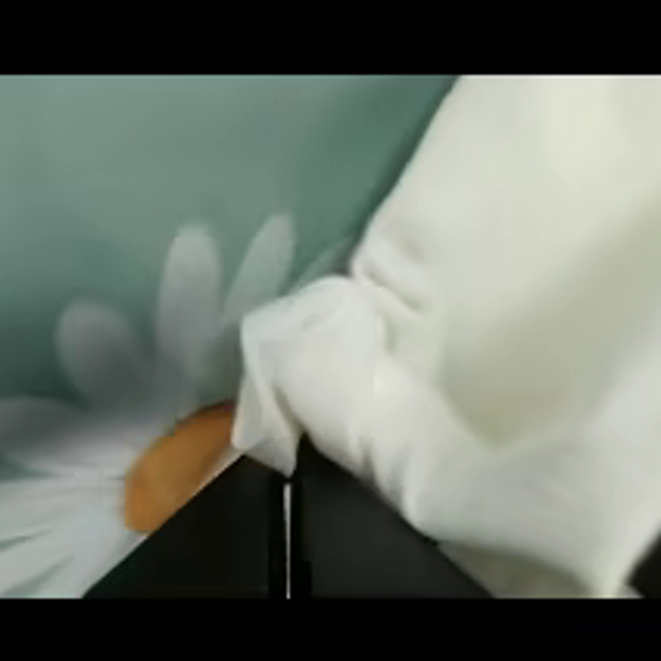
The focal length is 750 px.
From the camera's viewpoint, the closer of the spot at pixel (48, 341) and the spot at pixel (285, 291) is the spot at pixel (48, 341).
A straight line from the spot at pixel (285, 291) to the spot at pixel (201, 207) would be 1.5 inches long.
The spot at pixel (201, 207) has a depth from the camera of 5.6 inches.
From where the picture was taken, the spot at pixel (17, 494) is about 6.0 inches away.
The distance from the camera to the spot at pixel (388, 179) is 7.0 inches.
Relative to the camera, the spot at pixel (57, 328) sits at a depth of 5.3 inches.
